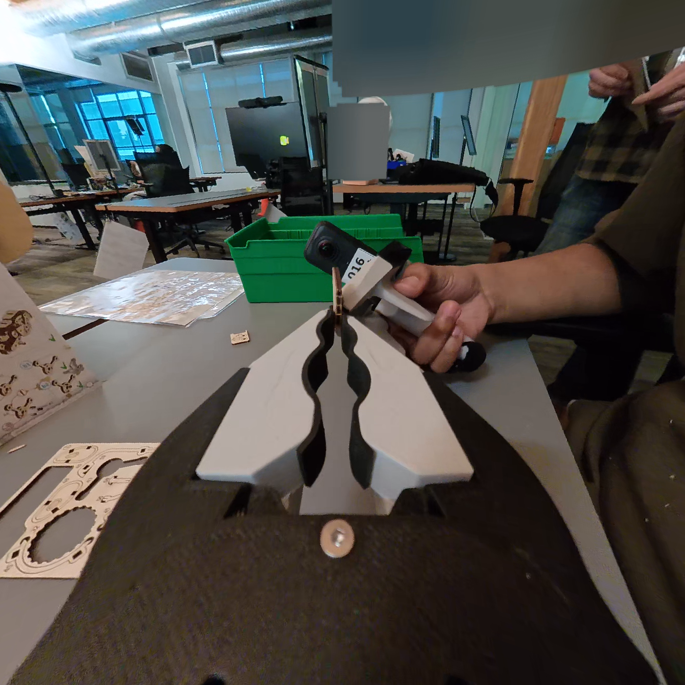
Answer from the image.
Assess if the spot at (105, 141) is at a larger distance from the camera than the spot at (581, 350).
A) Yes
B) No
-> A
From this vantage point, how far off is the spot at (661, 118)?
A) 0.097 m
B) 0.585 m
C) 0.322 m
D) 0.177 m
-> B
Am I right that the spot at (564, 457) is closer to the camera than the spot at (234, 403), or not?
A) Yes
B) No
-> B
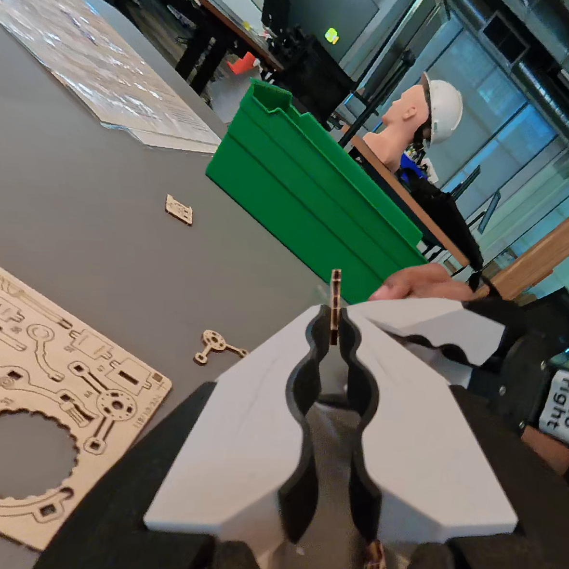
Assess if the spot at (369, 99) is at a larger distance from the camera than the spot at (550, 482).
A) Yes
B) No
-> A
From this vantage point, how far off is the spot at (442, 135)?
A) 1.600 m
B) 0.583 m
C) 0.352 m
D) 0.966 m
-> A
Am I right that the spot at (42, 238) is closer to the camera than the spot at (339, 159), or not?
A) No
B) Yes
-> B
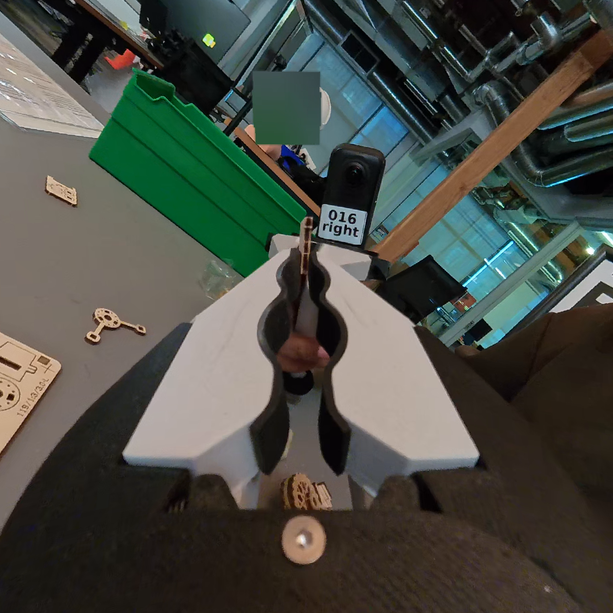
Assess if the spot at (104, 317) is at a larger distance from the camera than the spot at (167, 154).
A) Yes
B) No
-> B
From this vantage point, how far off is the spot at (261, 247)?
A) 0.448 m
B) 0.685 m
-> A
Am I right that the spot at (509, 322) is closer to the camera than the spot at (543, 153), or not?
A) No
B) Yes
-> A
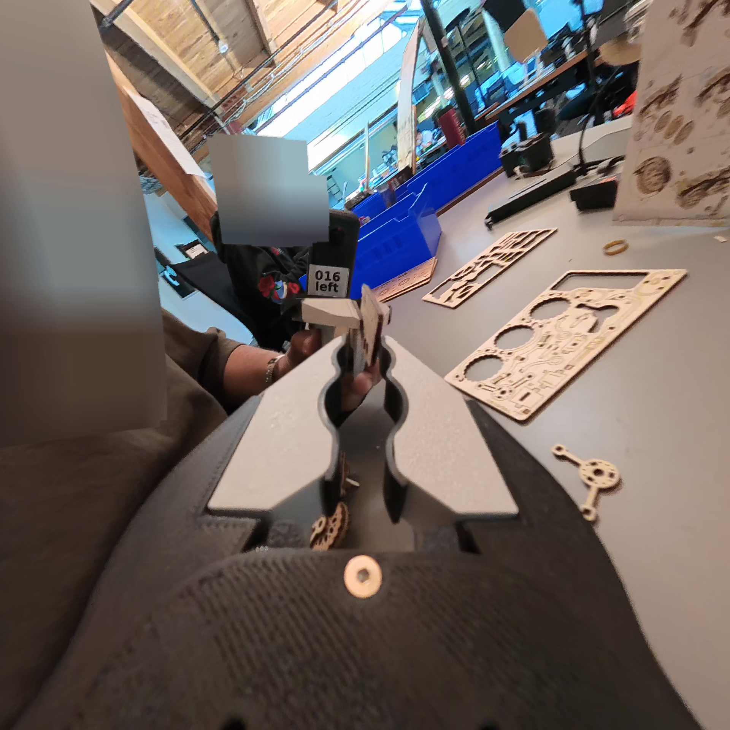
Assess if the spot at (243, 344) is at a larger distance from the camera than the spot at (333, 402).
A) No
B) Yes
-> B
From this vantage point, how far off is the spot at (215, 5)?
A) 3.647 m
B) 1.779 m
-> A
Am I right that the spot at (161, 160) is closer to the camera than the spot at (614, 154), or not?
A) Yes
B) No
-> B
